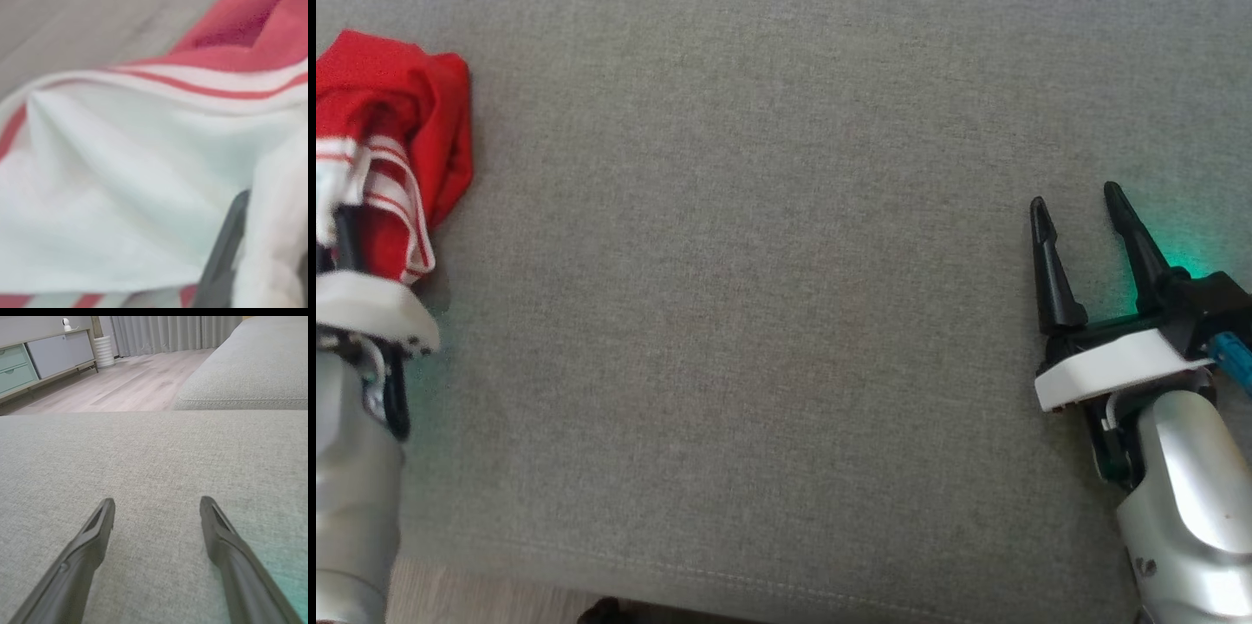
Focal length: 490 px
**Question:** which of the spot at pixel (139, 119) and the spot at pixel (301, 183) does the camera see from farther away
(a) the spot at pixel (139, 119) (b) the spot at pixel (301, 183)
**Answer:** (a)

**Question:** how far is it the spot at pixel (73, 12) to the spot at pixel (99, 249)
(a) 71.7 cm (b) 183.9 cm (c) 114.8 cm
**Answer:** (c)

**Question:** depth of the spot at pixel (137, 139)
(a) 11.9 cm (b) 21.3 cm
**Answer:** (a)

